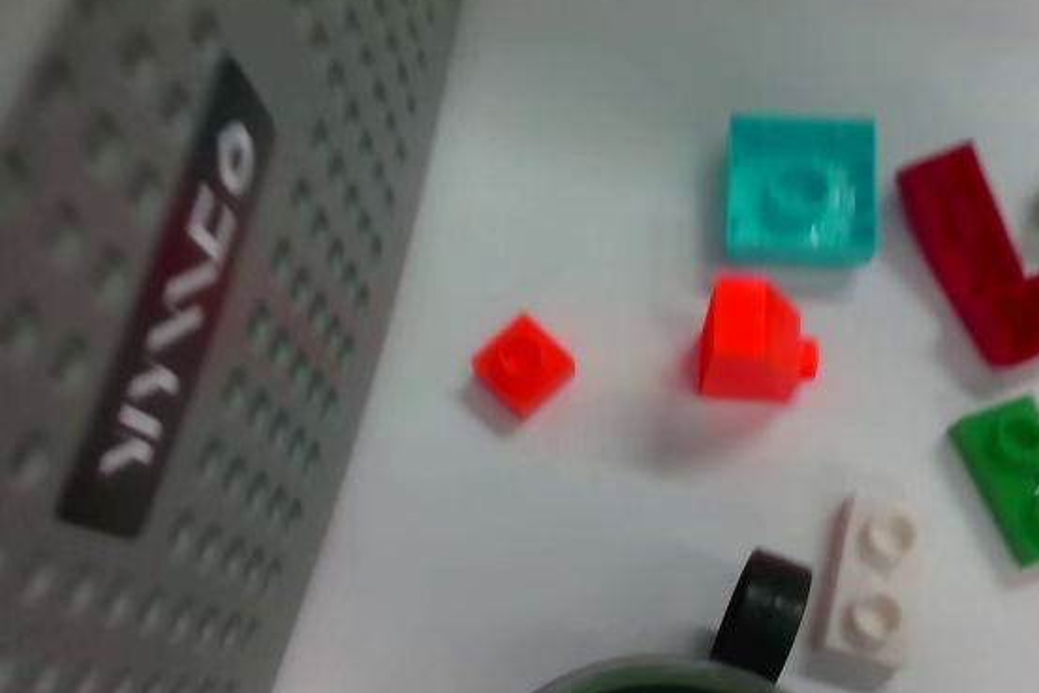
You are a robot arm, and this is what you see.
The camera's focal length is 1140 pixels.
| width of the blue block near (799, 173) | 31mm |
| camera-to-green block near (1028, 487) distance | 222mm |
